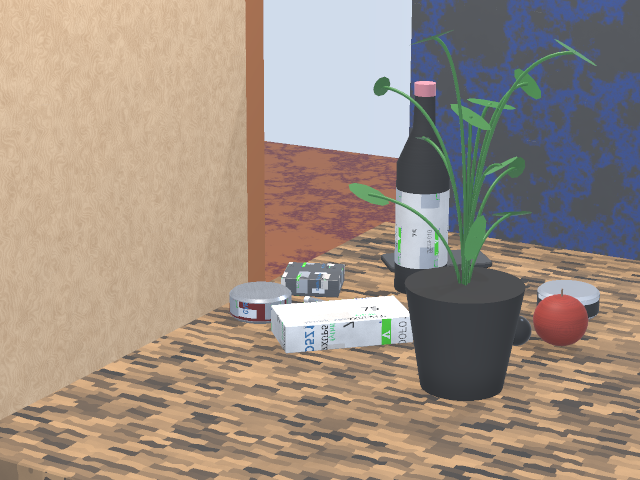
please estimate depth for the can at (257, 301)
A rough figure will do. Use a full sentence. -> The can at (257, 301) has a depth from the camera of 189 centimeters.
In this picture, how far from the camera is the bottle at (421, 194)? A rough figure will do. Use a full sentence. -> The range from the camera to the bottle at (421, 194) is 198 centimeters.
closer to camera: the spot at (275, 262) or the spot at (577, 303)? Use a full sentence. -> Measured from the camera, the closer of the spot at (275, 262) and the spot at (577, 303) is the spot at (577, 303).
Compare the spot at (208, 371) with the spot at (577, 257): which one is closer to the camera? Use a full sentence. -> Between the spot at (577, 257) and the spot at (208, 371), the nearer to the camera turns out to be the spot at (208, 371).
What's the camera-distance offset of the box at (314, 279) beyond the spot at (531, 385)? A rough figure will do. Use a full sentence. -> Along the depth axis, the box at (314, 279) lies beyond the spot at (531, 385) by 31 centimeters.
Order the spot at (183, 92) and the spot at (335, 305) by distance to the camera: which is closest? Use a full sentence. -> Of the spot at (183, 92) and the spot at (335, 305), the camera is closer to the spot at (335, 305).
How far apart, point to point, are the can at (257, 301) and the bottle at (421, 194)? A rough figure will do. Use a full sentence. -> The bottle at (421, 194) lies at a distance from the can at (257, 301) of about 28 centimeters.
